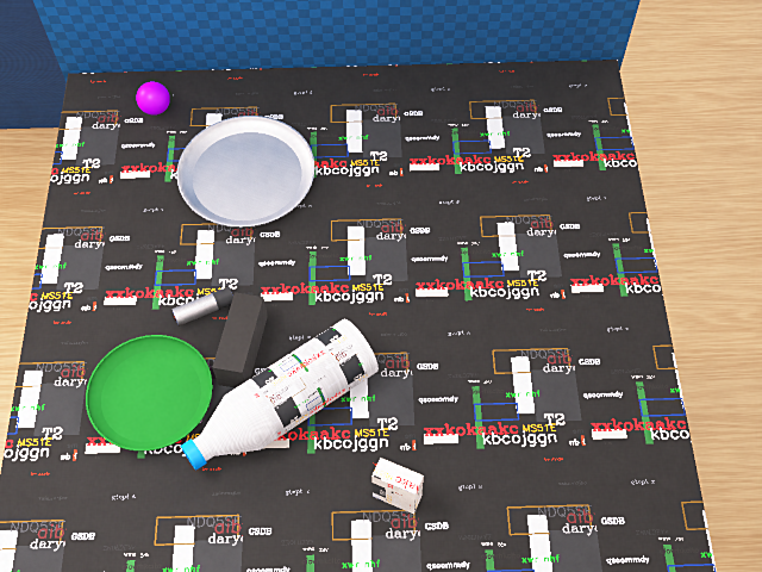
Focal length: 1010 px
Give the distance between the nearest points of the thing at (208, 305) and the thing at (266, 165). 83 millimetres
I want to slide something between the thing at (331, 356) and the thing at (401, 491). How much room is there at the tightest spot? 93 millimetres
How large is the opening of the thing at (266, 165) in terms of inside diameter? 168 millimetres
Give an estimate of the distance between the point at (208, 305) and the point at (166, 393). 112 millimetres
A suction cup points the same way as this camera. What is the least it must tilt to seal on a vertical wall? 60 deg
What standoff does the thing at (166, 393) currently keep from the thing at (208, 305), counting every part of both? 19 millimetres
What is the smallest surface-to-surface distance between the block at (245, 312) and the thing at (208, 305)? 8 millimetres
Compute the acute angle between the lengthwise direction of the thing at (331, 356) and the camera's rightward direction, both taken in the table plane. 36 deg
